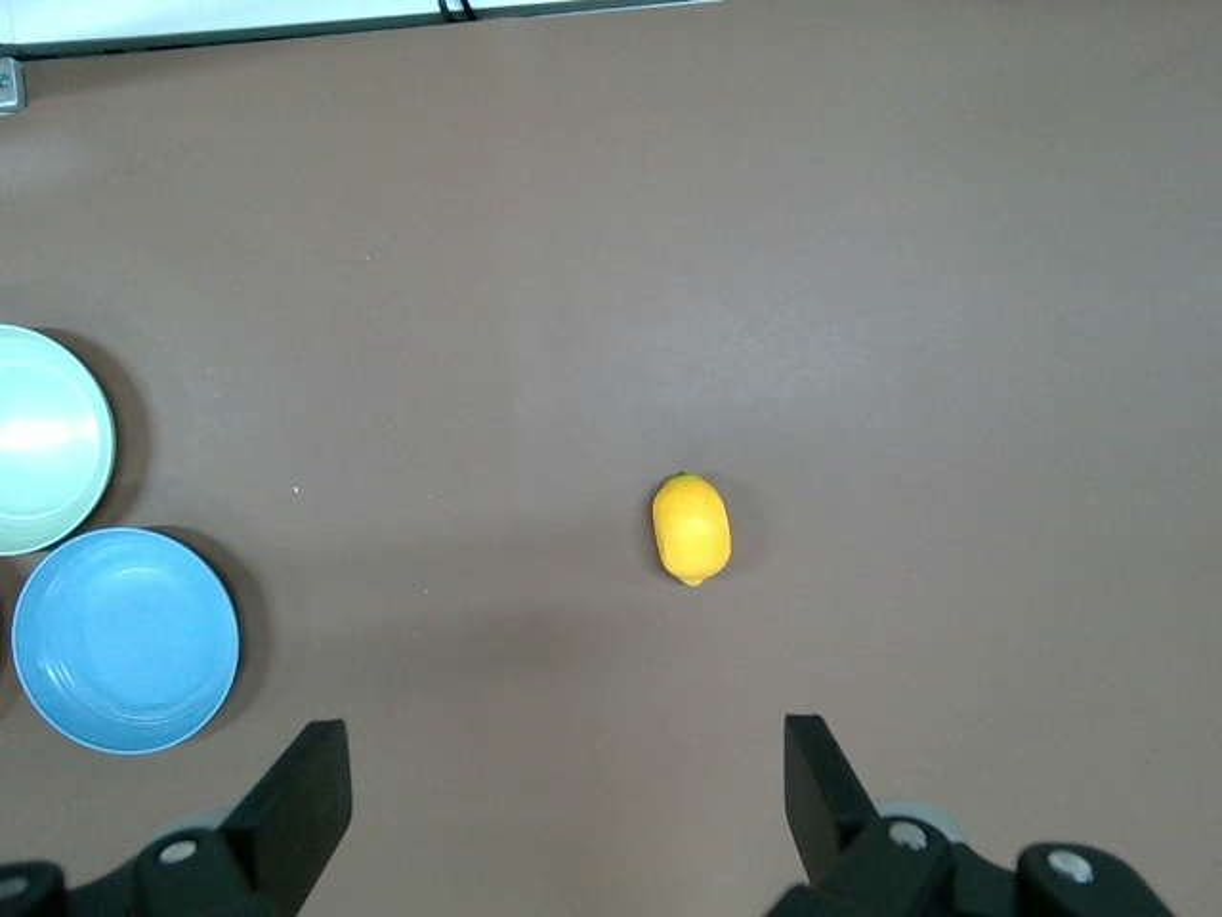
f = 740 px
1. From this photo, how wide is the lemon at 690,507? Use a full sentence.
In reality, the lemon at 690,507 is 6.0 centimetres wide.
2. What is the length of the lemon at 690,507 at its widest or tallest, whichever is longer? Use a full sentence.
The longest visible dimension of the lemon at 690,507 is 8.6 centimetres.
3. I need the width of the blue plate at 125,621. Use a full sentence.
The breadth of the blue plate at 125,621 is about 19.1 centimetres.
